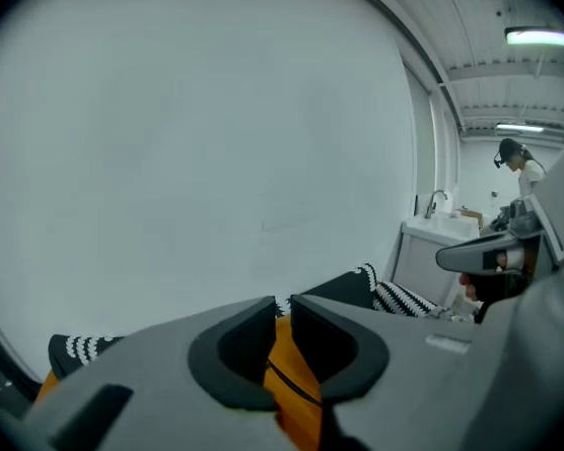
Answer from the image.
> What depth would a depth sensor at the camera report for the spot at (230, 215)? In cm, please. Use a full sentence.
The distance from the camera to the spot at (230, 215) is 42.2 cm.
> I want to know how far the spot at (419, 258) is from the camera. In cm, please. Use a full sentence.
As far as I can tell, the spot at (419, 258) is 84.1 cm from the camera.
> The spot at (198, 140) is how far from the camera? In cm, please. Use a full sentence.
The spot at (198, 140) sits 34.0 cm from the camera.
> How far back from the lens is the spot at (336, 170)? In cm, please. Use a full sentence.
Measured from the camera, the spot at (336, 170) is 55.6 cm away.
